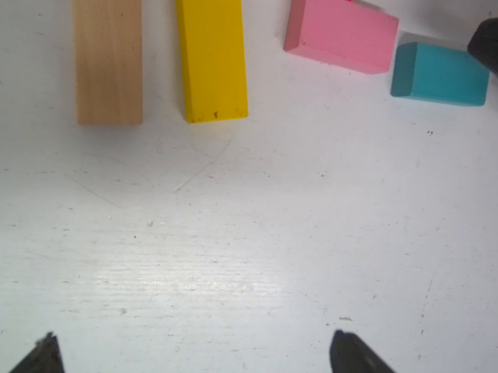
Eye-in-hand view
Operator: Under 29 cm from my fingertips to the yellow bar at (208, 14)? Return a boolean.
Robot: true
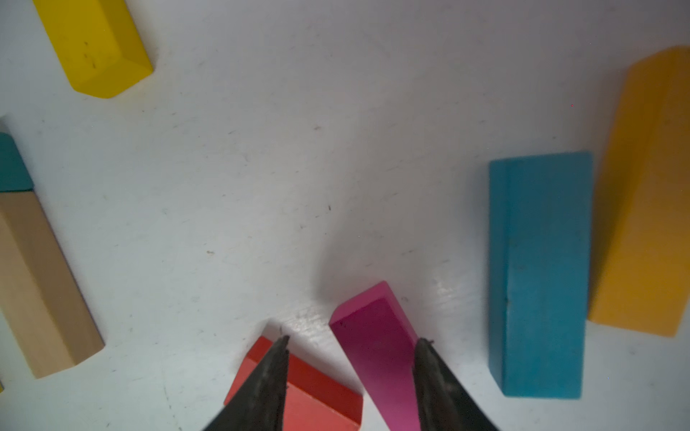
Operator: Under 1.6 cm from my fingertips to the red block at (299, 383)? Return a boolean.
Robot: false
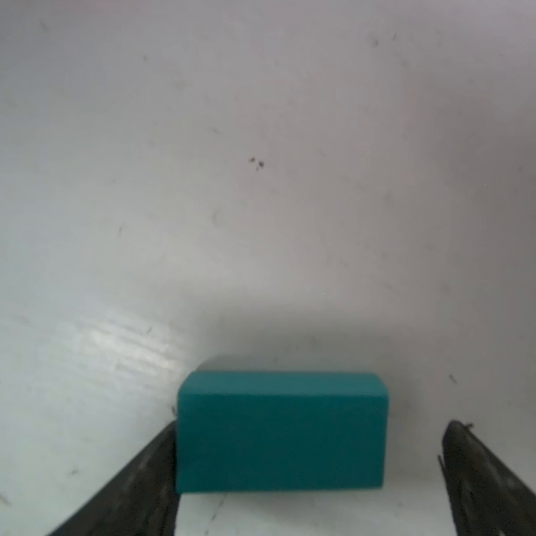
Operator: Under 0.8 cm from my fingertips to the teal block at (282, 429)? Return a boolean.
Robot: false
